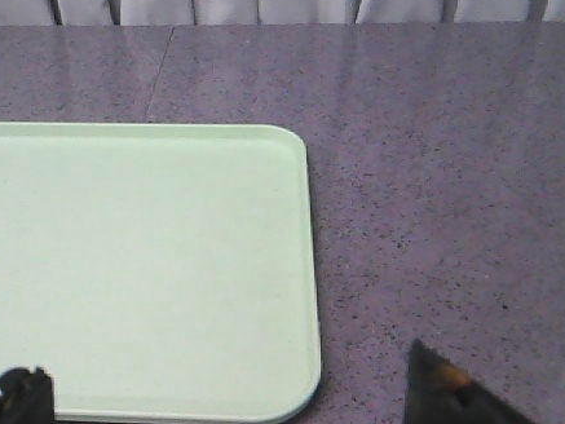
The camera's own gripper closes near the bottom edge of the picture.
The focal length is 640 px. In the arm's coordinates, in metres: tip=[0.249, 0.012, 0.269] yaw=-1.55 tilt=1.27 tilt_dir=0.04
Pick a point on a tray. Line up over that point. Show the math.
Tray: pixel (128, 259)
Where the gripper would land: below the image
Error right in the image ≈ -0.065 m
Error up in the image ≈ 0.226 m
Image right, in the arm's axes = (cos(yaw), sin(yaw)) = (cos(-1.55), sin(-1.55)) = (0.021, -1.000)
Image up, in the arm's axes = (-sin(yaw), cos(yaw)) = (1.000, 0.021)
Move = error right × image right + error up × image up = -0.065 × (0.021, -1.000) + 0.226 × (1.000, 0.021) = (0.225, 0.070) m
Target = tip + move = (0.249, 0.012) + (0.225, 0.070) = (0.474, 0.082) m
Length of the move = √(0.225² + 0.070²) = 0.236 m
Lined up already (within 0.02 m)? 0.236 ≥ 0.02, so no
